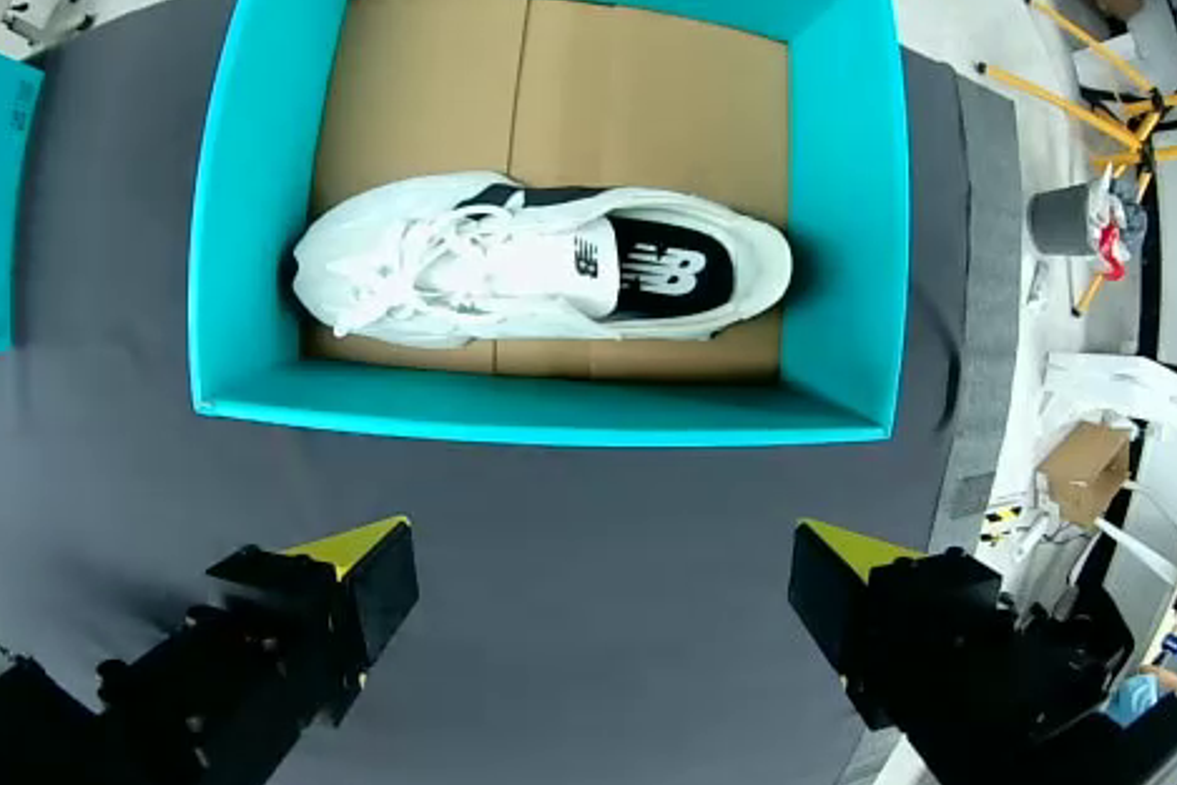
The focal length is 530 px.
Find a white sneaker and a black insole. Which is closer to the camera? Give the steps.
White sneaker: pixel (442, 259), depth: about 26.5 cm
Black insole: pixel (676, 272), depth: about 31.8 cm
Comparison: 26.5 < 31.8
Answer: white sneaker
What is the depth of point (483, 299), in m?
0.269
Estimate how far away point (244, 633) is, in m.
0.055
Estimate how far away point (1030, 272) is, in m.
1.331
